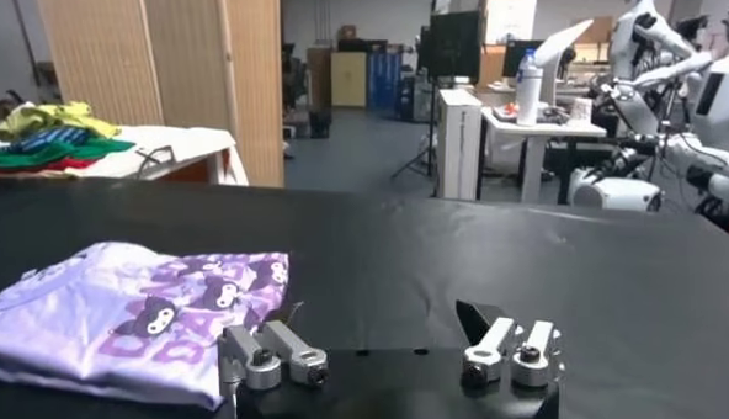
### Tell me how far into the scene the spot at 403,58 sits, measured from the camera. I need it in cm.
Approx. 700.9 centimetres.

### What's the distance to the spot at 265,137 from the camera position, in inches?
Approx. 110.9 inches.

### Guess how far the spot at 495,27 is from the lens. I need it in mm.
Approx. 6196 millimetres.

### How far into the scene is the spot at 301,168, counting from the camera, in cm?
Approx. 390.4 centimetres.

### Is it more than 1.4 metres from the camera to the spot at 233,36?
Yes.

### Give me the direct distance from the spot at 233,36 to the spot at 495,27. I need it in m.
Approx. 5.156 metres.

